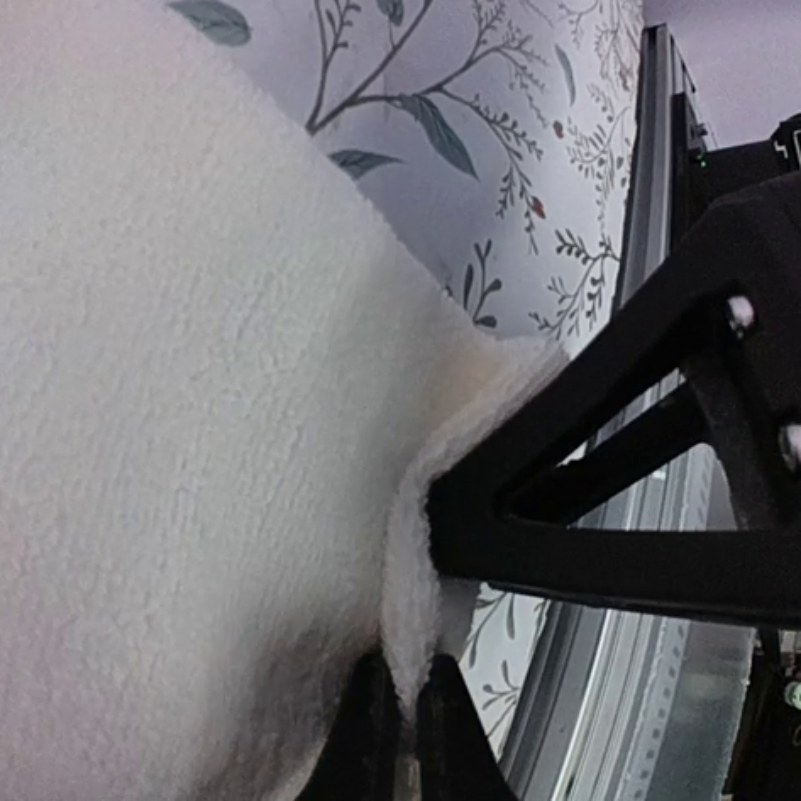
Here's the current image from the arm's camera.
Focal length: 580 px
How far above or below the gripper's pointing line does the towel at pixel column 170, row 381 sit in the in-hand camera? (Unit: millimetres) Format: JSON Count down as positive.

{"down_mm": -57}

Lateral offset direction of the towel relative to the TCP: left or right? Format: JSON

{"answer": "left"}

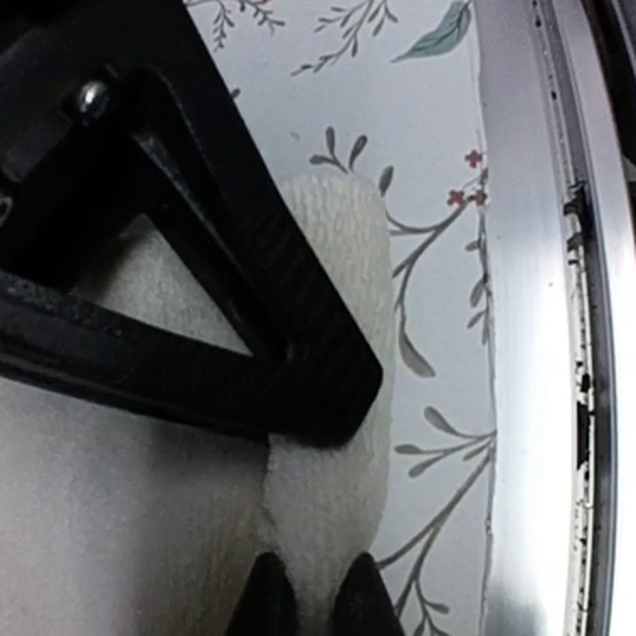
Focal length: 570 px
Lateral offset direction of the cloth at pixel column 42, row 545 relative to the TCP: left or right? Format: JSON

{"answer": "left"}

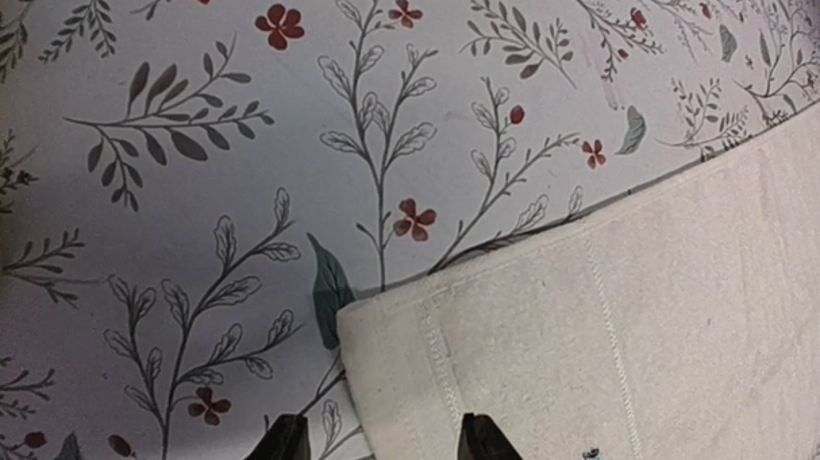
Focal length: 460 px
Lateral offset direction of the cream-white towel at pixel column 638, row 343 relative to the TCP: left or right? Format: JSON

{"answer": "right"}

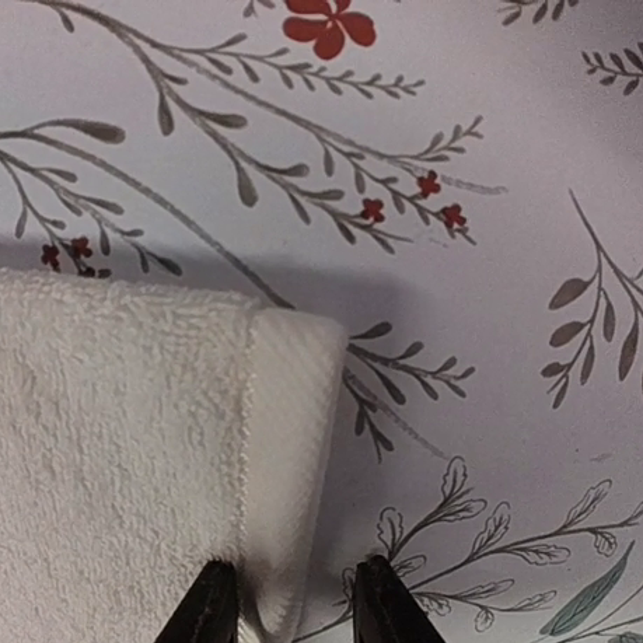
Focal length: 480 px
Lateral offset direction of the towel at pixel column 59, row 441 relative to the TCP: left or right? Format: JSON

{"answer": "left"}

